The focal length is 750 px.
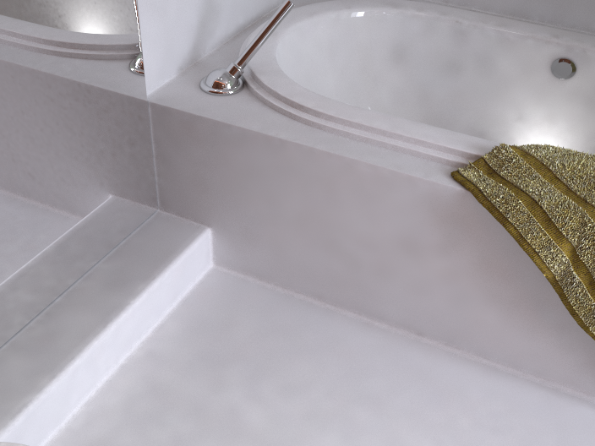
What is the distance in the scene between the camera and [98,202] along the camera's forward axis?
5.79 ft

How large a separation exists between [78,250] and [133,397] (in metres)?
0.36

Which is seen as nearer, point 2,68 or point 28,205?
point 2,68

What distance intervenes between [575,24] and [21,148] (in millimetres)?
1690

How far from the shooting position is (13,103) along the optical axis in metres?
1.43

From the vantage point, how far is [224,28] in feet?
6.93

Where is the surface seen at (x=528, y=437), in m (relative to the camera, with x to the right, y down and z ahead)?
(0.50, 0.47, 1.61)

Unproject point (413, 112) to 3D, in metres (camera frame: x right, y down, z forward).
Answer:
(0.38, -0.36, 2.46)

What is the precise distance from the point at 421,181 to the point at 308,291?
49 centimetres

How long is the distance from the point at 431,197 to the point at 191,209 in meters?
0.67

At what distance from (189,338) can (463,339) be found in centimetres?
66

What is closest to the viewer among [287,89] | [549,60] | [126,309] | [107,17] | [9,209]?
[9,209]

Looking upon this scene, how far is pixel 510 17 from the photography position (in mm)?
2388

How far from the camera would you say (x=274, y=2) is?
7.69 ft

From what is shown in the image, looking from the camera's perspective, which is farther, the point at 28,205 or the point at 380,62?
the point at 380,62

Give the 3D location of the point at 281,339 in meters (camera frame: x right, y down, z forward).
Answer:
(-0.04, 0.28, 1.83)

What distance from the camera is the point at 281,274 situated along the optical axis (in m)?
1.95

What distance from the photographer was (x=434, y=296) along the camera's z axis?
1757mm

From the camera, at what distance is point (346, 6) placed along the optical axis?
2.32 m

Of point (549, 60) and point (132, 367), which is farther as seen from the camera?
point (549, 60)

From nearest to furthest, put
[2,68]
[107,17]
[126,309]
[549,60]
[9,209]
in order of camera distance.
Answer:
[2,68]
[9,209]
[107,17]
[126,309]
[549,60]

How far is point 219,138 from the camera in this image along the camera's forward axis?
1799mm

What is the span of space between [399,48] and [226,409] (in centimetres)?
130
